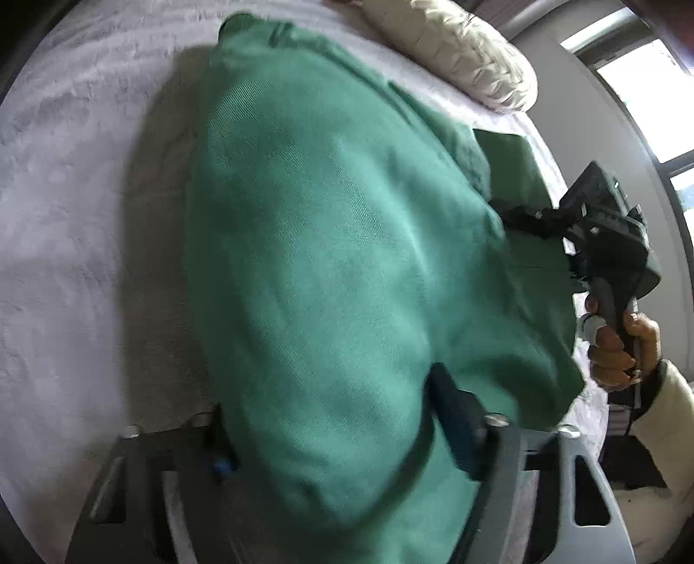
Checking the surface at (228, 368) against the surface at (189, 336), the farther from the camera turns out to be the surface at (189, 336).
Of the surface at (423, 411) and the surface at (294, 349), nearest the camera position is the surface at (294, 349).
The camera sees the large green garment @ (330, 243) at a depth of 8.5 cm.
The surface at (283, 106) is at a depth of 8.4 cm.
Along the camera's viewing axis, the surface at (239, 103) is 8.0 cm out.
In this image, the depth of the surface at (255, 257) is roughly 7.7 cm.
